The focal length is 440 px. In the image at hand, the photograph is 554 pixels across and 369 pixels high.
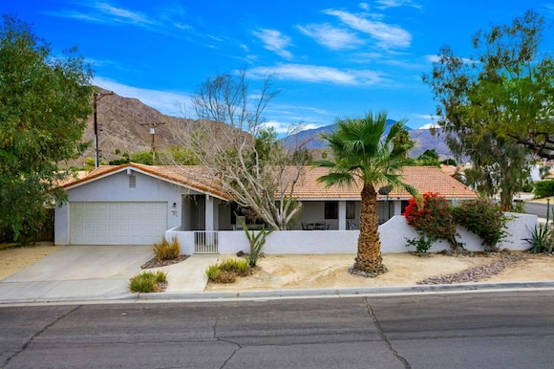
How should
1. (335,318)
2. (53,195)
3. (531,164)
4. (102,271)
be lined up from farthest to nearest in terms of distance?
1. (531,164)
2. (53,195)
3. (102,271)
4. (335,318)

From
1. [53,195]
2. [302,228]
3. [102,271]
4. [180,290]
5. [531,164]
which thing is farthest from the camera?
[531,164]

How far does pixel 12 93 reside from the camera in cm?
1403

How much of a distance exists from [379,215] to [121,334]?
63.9 ft

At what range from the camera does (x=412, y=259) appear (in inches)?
632

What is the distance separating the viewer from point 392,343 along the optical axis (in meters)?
7.97

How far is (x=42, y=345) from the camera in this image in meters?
8.18

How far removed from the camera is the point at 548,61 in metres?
19.3

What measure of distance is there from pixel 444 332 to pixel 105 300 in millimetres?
8410

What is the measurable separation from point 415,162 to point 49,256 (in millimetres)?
14151

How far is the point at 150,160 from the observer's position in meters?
45.0

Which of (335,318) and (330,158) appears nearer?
(335,318)

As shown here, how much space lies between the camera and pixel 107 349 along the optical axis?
7951mm

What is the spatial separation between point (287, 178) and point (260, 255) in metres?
4.71

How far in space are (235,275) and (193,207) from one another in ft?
33.0

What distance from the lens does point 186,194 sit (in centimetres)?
1979

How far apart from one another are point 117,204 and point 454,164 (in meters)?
64.6

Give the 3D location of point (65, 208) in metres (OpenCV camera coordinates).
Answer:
(-9.46, 1.09, 19.54)

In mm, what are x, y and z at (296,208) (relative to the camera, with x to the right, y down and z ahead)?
(851, 1056, 18950)

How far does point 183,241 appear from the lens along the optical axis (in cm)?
1737

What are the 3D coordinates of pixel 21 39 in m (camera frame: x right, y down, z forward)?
(-9.22, -5.22, 15.69)
